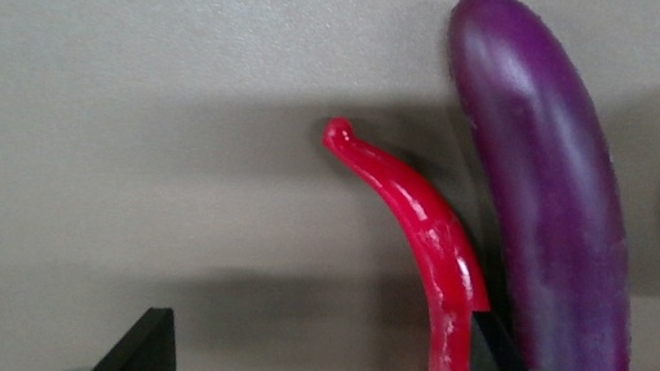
sideways offset of the chili @ (x=428, y=248) from fingertips ... Right 36mm
forward reach from fingertips to the chili @ (x=428, y=248) ... 13mm
Aim at the chili @ (x=428, y=248) image vertical direction ... Up
